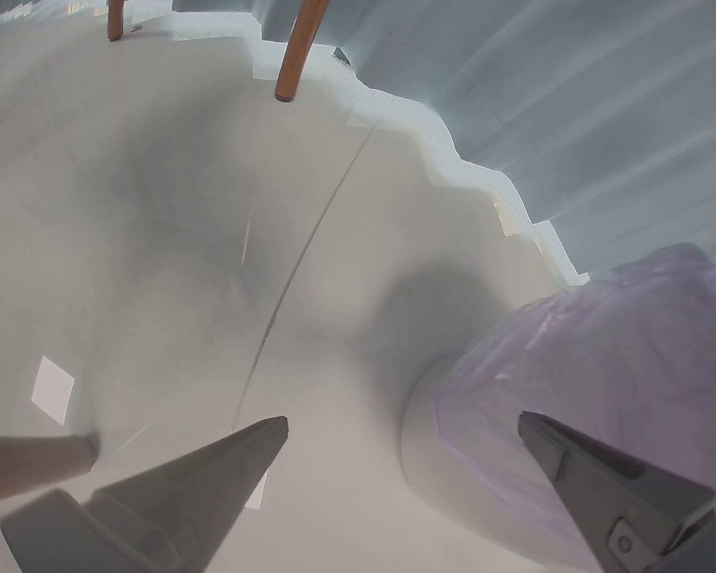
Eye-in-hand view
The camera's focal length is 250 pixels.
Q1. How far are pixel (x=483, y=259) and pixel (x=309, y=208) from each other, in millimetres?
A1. 269 mm.

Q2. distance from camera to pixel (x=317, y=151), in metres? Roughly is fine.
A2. 0.27 m.

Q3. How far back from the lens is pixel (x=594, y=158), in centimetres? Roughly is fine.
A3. 31 cm.

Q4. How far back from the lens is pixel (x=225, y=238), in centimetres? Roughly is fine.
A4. 20 cm.

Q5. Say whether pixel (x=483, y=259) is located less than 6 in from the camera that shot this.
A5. Nope.

